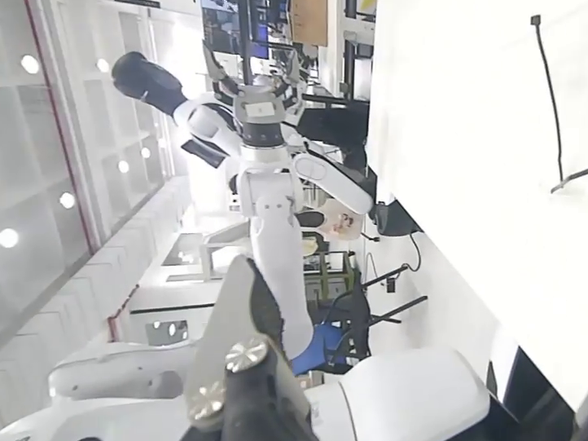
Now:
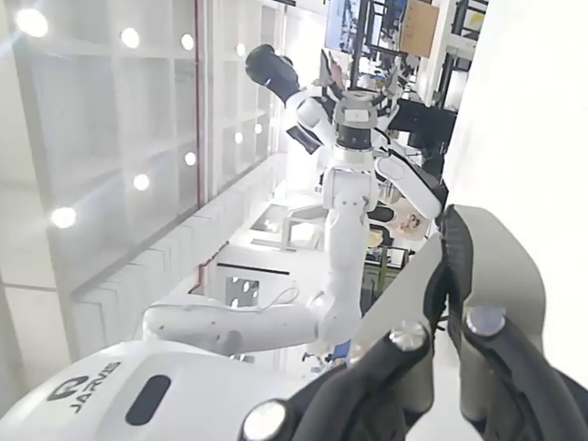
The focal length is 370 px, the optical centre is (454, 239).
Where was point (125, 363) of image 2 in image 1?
[35, 437]
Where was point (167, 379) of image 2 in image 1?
[96, 440]
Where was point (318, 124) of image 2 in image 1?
[218, 133]
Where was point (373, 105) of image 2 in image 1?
[277, 96]
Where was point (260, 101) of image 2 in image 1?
[141, 121]
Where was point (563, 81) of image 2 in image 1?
[471, 38]
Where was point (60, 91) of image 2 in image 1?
out of view
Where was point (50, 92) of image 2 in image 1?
out of view
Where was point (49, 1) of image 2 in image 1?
out of view
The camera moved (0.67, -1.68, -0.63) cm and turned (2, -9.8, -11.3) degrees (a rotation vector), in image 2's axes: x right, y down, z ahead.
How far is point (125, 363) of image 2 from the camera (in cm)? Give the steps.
Same point in image 1: (35, 437)
Lens distortion: too large to triangulate
Estimated depth ≈ 42.0 cm
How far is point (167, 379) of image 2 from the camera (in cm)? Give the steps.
Same point in image 1: (96, 440)
Lens distortion: too large to triangulate
Estimated depth ≈ 41.7 cm
